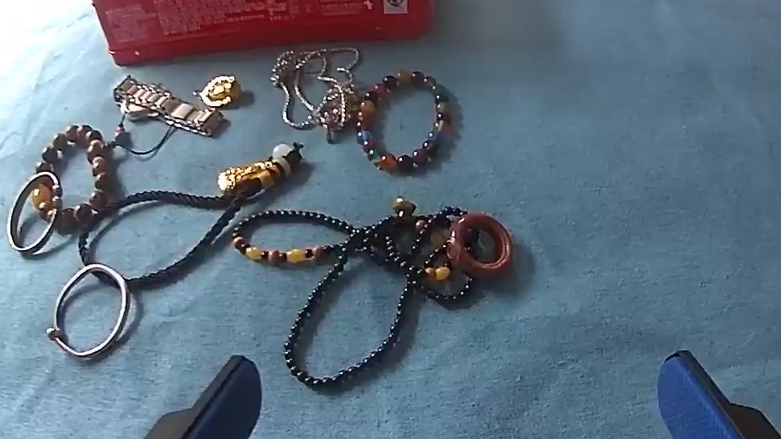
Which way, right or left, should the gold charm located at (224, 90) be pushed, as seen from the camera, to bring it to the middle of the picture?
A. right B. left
A.
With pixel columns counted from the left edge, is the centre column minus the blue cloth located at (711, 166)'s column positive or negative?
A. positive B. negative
B.
